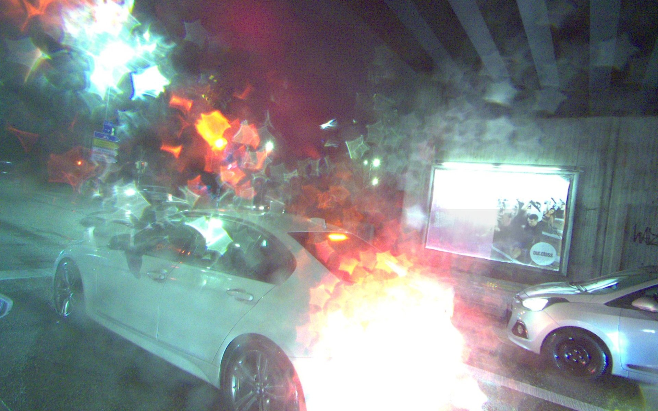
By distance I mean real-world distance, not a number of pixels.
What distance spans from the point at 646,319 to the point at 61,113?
193ft

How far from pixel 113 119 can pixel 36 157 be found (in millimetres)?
35589

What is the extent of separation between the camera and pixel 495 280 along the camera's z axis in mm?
9603

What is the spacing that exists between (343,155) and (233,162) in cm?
2520

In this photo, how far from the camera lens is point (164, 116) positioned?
55.5 meters

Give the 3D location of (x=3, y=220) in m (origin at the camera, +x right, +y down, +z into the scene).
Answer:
(-9.85, 0.17, 10.19)

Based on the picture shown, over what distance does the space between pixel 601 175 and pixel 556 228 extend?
170 centimetres

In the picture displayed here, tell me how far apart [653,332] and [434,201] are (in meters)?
7.32

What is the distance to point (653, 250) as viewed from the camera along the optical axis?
8.28 m

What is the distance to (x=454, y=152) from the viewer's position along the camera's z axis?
35.0 feet

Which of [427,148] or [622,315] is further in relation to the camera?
[427,148]

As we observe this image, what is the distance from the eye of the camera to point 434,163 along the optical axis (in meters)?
10.3

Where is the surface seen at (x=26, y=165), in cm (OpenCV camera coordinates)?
(-4143, -641, 4613)

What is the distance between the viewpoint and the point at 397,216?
47.5 ft

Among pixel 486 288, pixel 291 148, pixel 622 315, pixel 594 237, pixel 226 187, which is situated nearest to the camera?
pixel 622 315

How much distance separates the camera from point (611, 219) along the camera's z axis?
873 cm

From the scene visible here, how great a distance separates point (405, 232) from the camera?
37.1 ft

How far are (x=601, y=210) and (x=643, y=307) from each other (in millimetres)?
6555

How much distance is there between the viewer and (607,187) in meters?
8.81

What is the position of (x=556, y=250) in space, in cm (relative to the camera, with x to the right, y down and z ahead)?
(612, 92, 914)

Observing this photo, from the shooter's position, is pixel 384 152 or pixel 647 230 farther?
pixel 384 152

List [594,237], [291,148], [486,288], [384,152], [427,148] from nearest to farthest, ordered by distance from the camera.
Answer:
[486,288]
[594,237]
[427,148]
[291,148]
[384,152]
